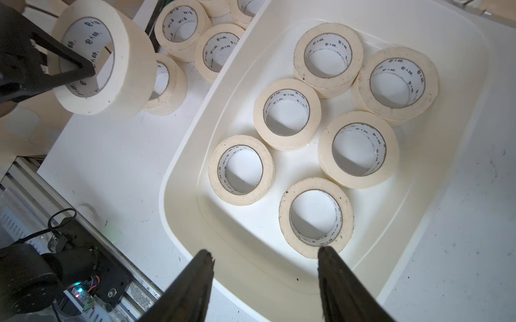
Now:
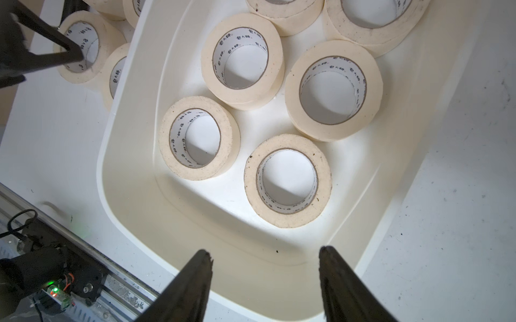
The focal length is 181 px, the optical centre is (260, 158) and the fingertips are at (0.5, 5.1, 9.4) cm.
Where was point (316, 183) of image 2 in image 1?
[340, 222]
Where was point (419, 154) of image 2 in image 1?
[430, 208]
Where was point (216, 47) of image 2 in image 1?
[267, 100]
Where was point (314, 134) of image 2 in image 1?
[342, 181]
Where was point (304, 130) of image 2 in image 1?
[334, 176]
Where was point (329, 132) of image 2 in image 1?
[354, 181]
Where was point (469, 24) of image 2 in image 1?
[470, 115]
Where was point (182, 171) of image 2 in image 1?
[225, 195]
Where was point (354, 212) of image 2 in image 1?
[372, 252]
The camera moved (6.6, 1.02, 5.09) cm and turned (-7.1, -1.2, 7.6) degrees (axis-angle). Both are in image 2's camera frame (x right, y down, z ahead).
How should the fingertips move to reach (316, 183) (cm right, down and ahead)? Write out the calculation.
Match in image 1: (340, 222)
Lens distortion: small
With the camera's turn undone = (340, 222) rotated by (7.1, 1.2, -7.6) degrees = (348, 187)
Shift in x = 348 - 316 = 32 px
Pixels from centre = 348 - 260 = 88 px
Depth = (focal length · move right - pixels from centre · move ahead) / shift = (181 · 6.6 - 88 · 5.09) / 32 = (1194.6 - 447.92) / 32 = 746.68 / 32 = 23.3 cm
Right of the camera ≈ 7.2 cm
Down from the camera ≈ 2.9 cm
Offset = (right, down, depth) - fingertips = (7.2, 2.9, 23.3) - (0.5, 5.1, 9.4) = (6.7, -2.2, 13.9) cm
Between the fingers? no
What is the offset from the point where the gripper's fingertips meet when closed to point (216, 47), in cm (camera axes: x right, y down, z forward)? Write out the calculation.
Match in image 1: (267, 100)
Lens distortion: small
With the camera's turn undone = (267, 100) rotated by (7.1, 1.2, -7.6) degrees = (262, 73)
Shift in x = 262 - 216 = 46 px
Pixels from centre = 262 - 260 = 2 px
Depth = (focal length · move right - pixels from centre · move ahead) / shift = (181 · 6.6 - 2 · 5.09) / 46 = (1194.6 - 10.18) / 46 = 1184.42 / 46 = 25.7 cm
Right of the camera ≈ -6.2 cm
Down from the camera ≈ -14.8 cm
Offset = (right, down, depth) - fingertips = (-6.2, -14.8, 25.7) - (0.5, 5.1, 9.4) = (-6.7, -19.9, 16.3) cm
Between the fingers? no
